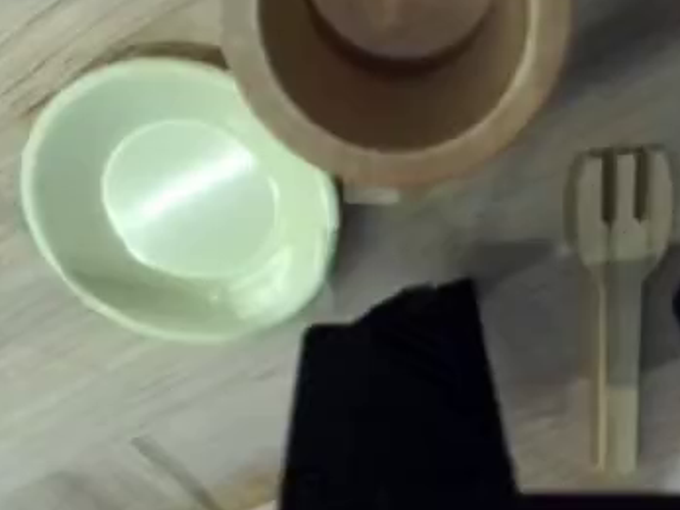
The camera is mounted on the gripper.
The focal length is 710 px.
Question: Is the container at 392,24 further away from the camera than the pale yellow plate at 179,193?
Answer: no

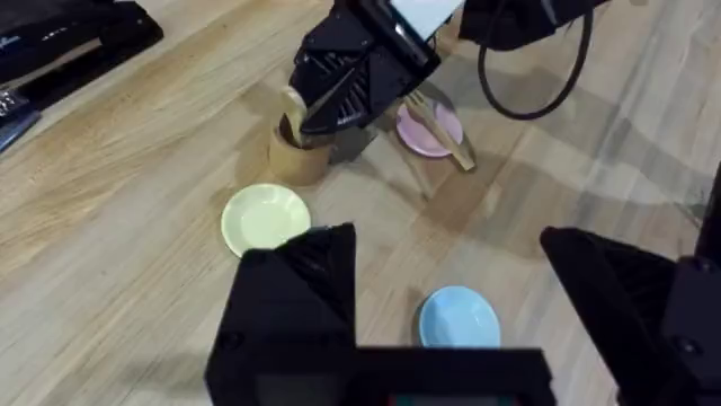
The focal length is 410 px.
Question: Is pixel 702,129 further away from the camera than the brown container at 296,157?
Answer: yes

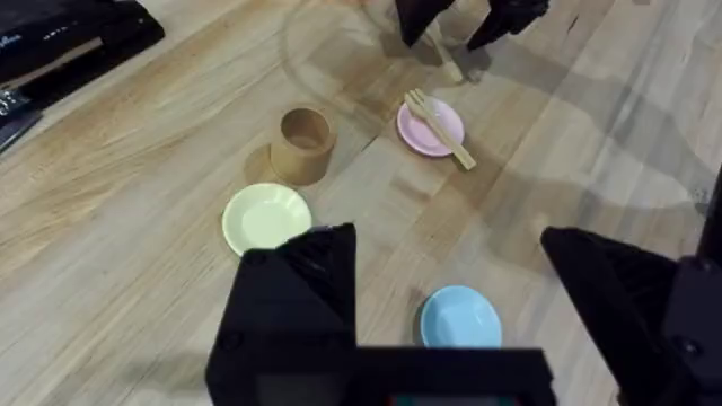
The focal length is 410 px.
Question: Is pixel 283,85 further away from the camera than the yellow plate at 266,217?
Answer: yes

